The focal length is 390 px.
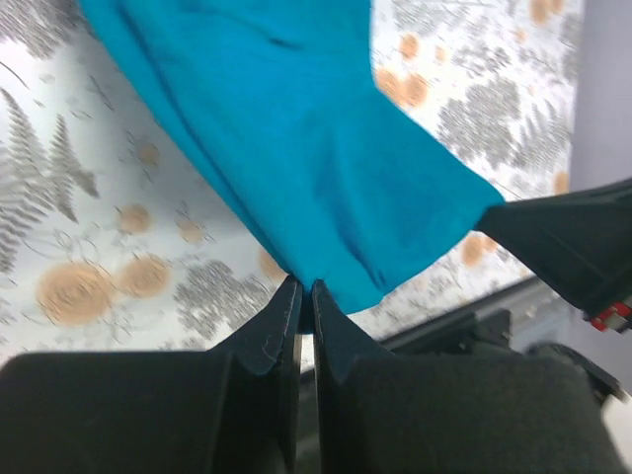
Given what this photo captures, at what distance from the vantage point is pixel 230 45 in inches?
10.06

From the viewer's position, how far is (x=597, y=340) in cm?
61.8

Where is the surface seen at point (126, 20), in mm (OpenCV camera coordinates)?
(-101, -123, 214)

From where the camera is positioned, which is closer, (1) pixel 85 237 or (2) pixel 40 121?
(2) pixel 40 121

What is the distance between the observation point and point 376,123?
0.289 meters

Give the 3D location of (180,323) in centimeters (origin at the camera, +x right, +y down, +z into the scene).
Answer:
(-9.2, 5.9, 27.7)

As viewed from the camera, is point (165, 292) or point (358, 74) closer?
point (165, 292)

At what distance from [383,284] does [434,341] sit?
261 mm

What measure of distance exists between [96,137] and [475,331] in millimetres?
450

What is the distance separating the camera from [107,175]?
0.775 feet

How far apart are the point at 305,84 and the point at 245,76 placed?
1.98 inches

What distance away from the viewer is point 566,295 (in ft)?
0.744

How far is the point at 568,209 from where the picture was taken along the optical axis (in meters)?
0.220

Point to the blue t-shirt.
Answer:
(316, 167)

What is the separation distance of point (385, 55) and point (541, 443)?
365 mm

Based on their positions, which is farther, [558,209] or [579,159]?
[579,159]

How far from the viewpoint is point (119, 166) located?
240 mm

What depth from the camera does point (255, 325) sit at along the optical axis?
0.095 m
